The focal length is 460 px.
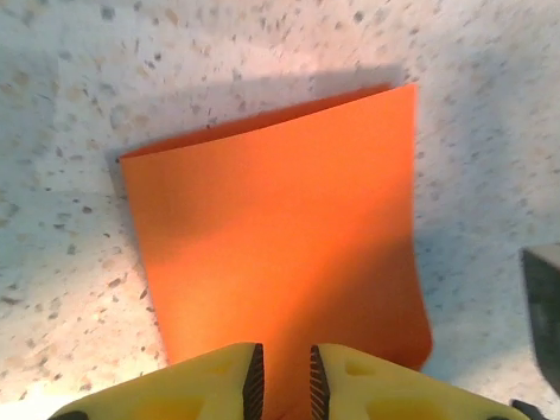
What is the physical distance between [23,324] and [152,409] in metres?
0.053

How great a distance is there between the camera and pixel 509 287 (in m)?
0.213

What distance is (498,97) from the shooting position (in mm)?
182

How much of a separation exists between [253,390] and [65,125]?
0.070 m

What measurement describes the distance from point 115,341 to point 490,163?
0.507 ft

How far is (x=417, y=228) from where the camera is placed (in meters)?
0.171

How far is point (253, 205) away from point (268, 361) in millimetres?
50

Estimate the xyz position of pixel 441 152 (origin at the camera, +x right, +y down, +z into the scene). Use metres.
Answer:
(0.060, -0.021, 0.170)

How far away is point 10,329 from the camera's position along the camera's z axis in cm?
10.5

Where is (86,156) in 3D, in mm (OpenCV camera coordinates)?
(-45, -13, 106)

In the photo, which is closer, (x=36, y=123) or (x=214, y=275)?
(x=36, y=123)

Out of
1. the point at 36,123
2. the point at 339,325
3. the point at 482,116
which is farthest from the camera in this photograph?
the point at 482,116

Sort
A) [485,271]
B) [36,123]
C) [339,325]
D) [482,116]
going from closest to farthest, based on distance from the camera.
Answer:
[36,123]
[339,325]
[482,116]
[485,271]

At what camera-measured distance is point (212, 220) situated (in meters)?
0.124

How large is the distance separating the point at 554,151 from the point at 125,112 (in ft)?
0.636

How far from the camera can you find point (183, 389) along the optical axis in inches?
2.80

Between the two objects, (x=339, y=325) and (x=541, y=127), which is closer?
(x=339, y=325)

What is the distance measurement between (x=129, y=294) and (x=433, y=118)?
0.386 feet

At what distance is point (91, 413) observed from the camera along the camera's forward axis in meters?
0.064

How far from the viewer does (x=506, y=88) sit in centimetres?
18.4

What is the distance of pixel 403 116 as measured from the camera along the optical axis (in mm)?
153

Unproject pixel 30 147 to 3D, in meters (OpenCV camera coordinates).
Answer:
(-0.055, -0.014, 0.100)

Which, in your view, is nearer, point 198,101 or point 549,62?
point 198,101
